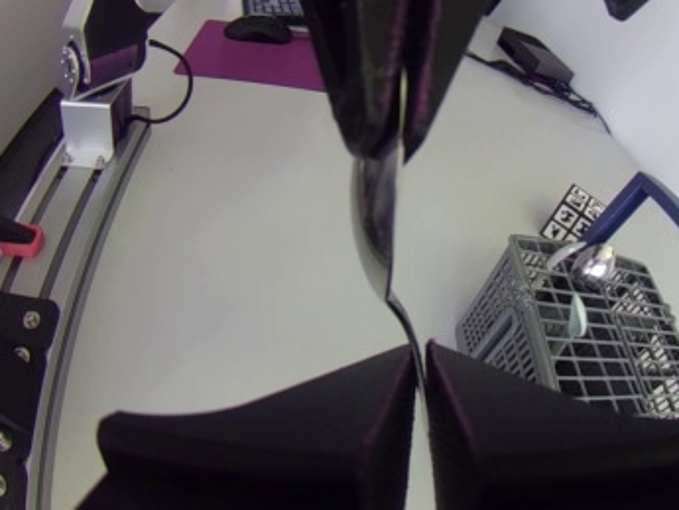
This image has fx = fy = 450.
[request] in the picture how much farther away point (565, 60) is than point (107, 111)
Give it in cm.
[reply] My estimate is 66.6 cm.
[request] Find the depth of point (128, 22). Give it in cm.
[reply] That's 32.9 cm.
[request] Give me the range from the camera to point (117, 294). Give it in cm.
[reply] Somewhere near 34.9 cm.
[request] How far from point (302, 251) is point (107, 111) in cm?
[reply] ~23.3 cm
